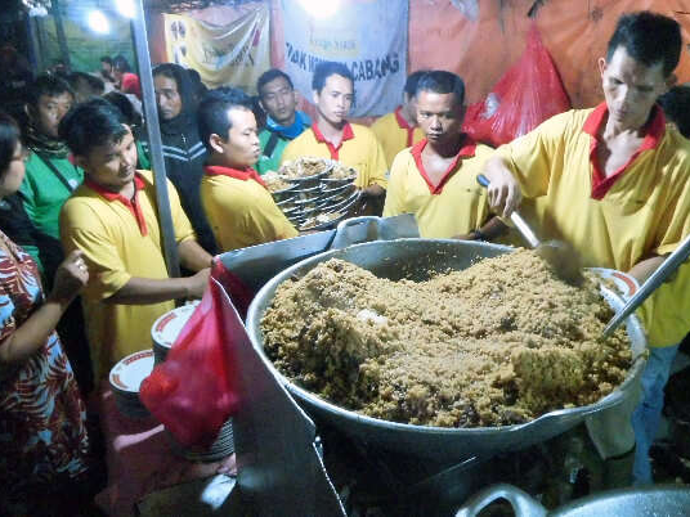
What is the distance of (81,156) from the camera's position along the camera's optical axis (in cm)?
239

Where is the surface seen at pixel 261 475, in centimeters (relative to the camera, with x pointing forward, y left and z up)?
(121, 20, -52)

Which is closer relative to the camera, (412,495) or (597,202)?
(412,495)

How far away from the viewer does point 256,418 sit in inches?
45.2

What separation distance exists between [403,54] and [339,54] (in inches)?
33.6

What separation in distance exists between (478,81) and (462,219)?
3.43m

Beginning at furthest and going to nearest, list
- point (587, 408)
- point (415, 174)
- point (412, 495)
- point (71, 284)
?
point (415, 174) > point (71, 284) > point (412, 495) > point (587, 408)

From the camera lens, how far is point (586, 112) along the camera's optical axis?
2.17 m

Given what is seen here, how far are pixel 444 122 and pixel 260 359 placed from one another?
2.36 meters

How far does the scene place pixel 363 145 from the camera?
162 inches

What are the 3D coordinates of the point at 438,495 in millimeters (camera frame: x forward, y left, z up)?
(899, -171, -434)

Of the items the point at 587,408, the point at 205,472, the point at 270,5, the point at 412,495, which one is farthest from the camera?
the point at 270,5

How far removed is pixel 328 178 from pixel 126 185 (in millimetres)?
1036

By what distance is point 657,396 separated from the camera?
242 centimetres

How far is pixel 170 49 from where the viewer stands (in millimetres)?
7298

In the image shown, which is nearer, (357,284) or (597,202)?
(357,284)

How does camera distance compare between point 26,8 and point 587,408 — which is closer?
point 587,408

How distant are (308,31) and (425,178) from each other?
3.59m

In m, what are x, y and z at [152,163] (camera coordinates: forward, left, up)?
(2.28, 0.84, 0.42)

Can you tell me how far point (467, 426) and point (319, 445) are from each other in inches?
10.9

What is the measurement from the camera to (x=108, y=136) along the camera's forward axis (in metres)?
2.31

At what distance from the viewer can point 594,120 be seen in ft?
6.86

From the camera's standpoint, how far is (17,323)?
198cm
